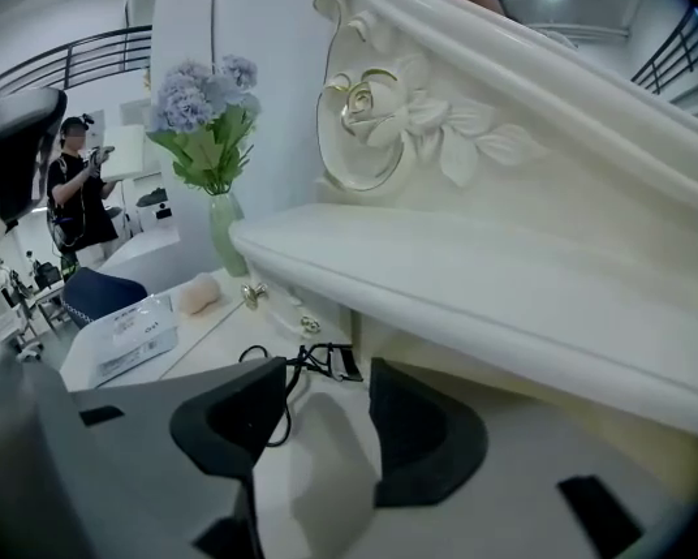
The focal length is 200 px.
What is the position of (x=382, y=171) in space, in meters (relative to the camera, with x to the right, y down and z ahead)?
(0.034, -0.103, 0.173)

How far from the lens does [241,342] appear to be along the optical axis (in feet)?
0.539

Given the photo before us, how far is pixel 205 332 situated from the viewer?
0.169 meters

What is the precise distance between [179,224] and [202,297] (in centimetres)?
62.2

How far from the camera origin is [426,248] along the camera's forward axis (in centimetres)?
10.5

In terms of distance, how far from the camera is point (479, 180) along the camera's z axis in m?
0.122

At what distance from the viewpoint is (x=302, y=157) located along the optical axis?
0.286 metres

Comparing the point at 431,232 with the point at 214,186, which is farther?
the point at 214,186

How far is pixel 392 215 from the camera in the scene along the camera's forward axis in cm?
16.5

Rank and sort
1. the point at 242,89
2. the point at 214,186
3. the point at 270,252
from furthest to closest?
the point at 214,186 → the point at 242,89 → the point at 270,252

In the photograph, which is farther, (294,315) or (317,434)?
(294,315)

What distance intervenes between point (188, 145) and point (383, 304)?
25.0 centimetres

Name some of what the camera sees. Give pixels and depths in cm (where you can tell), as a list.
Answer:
- black wire eyelash curler (324,357)
- cream ledge (496,284): 7.4 cm
- flat white packet (132,330)

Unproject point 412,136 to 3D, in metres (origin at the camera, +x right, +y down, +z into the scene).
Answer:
(0.055, -0.118, 0.138)

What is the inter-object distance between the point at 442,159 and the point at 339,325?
147 millimetres

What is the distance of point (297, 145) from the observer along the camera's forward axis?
28.0cm

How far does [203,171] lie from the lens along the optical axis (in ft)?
0.613
